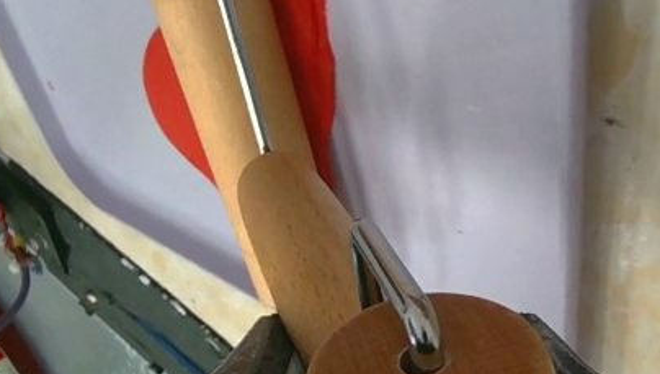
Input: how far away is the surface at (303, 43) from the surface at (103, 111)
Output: About 16.8 cm, straight-line.
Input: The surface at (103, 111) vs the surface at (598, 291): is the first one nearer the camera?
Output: no
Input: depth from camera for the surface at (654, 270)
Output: It's roughly 16.3 cm from the lens.
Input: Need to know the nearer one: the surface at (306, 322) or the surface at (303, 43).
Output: Should be the surface at (306, 322).
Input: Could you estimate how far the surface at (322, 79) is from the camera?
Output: Its depth is about 21.7 cm.
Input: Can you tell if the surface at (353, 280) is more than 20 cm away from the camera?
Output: no
